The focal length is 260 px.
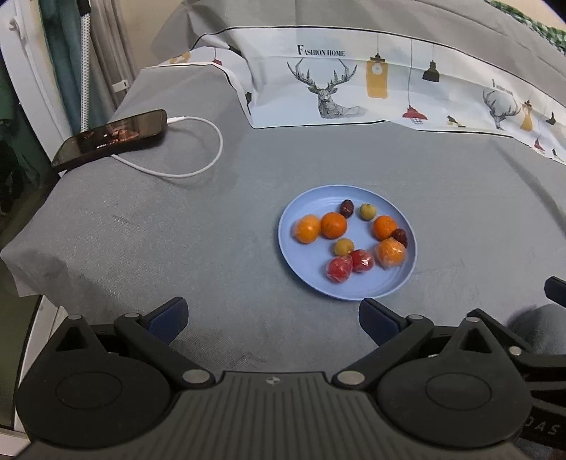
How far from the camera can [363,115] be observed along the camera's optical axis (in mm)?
583

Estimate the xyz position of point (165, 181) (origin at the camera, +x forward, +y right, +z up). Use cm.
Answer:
(26.5, -12.0, 5.9)

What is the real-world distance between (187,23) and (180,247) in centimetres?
67.5

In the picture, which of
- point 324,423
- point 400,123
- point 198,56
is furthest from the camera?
point 400,123

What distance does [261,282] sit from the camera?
12.47 inches

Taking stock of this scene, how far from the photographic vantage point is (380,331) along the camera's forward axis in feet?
0.36

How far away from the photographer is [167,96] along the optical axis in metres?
0.34

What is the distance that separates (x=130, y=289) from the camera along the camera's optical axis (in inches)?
7.81

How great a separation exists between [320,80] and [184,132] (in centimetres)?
46.9

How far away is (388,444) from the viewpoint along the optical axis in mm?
36

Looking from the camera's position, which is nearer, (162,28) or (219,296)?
(219,296)

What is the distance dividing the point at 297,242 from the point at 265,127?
33.2cm

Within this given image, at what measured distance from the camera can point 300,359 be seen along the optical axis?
0.27 metres

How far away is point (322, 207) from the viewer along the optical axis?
1.314 feet

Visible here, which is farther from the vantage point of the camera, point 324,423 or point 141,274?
point 141,274

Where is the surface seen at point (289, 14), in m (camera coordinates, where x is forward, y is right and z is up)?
(0.492, 0.035, 0.564)

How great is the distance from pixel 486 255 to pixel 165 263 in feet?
1.56
